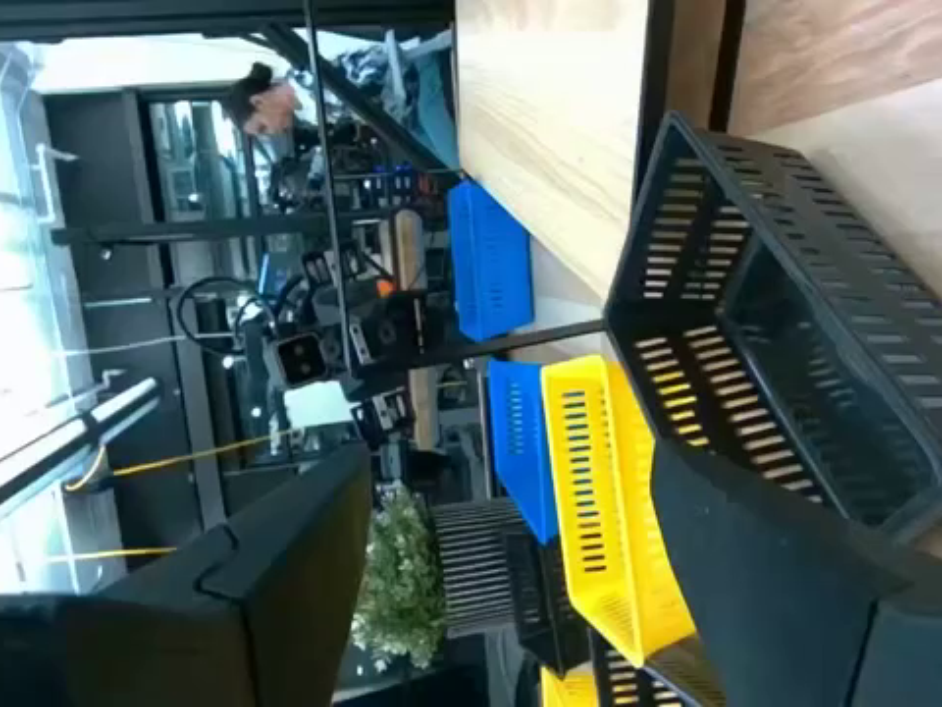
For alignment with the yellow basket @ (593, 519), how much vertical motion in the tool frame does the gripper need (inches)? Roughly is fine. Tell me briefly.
Looks like 7 inches down.
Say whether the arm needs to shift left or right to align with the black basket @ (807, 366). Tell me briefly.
Should be right.
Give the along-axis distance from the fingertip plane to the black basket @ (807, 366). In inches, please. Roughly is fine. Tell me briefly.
5 inches.
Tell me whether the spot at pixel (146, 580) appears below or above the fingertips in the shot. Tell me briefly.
The spot at pixel (146, 580) appears below the fingertips in the shot.
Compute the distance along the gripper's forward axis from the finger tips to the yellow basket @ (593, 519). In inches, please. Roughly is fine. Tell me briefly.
Looks like 10 inches.
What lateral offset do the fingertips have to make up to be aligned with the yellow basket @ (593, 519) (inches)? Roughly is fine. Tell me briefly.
3 inches right, more or less.
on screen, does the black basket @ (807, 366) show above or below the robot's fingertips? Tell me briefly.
In the photo, the black basket @ (807, 366) is above the robot's fingertips.
